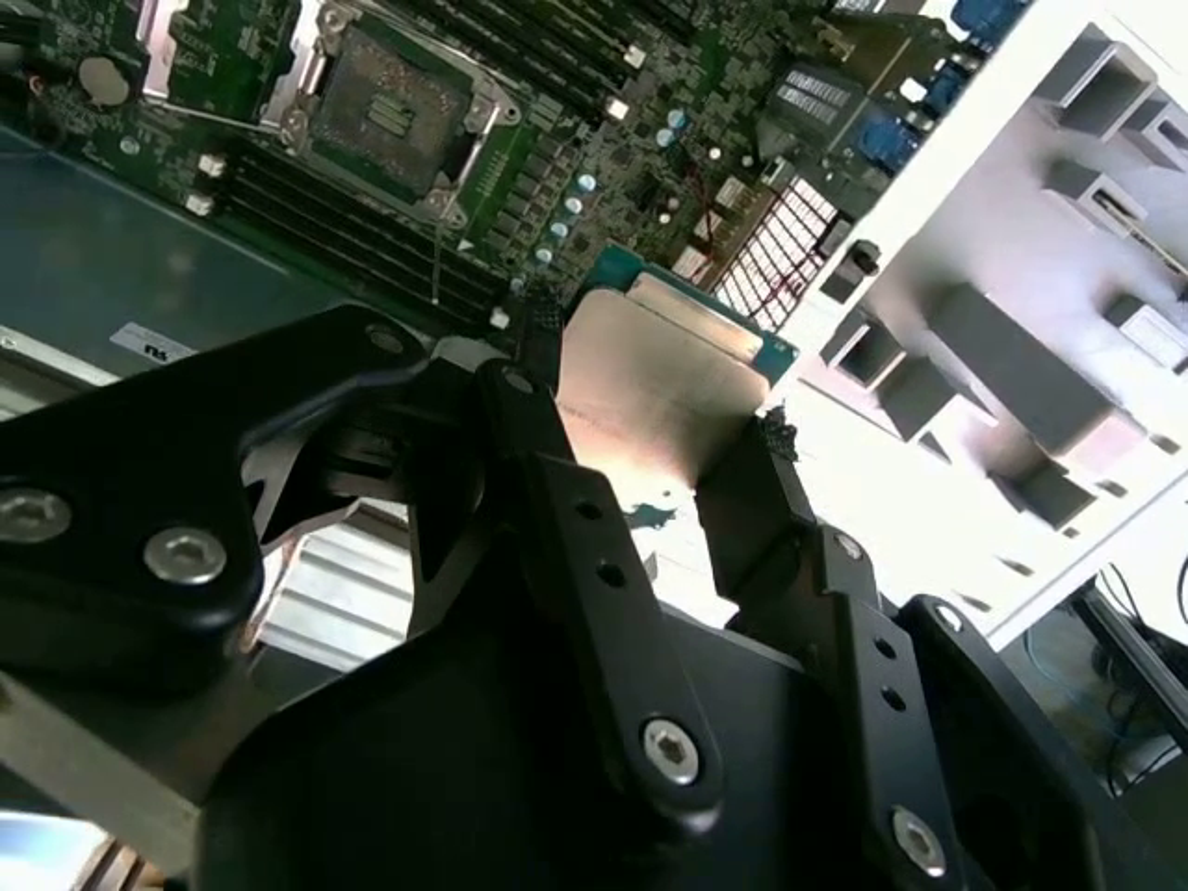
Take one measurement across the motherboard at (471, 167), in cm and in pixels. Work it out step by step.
Physical span ≈ 31.1 cm
Edges: (99, 167), (760, 167)
Span in the image = 760 - 99 = 661 px
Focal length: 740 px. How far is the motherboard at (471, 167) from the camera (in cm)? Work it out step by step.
Depth = focal length · physical span / span in the image = 740 · 31.1 / 661 = 34.8 cm
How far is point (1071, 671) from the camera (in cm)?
183.8
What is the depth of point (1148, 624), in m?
1.557
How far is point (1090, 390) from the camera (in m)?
0.289
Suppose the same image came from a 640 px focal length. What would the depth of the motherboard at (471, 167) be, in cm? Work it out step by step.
Depth = focal length · physical span / span in the image = 640 · 31.1 / 661 = 30.1 cm
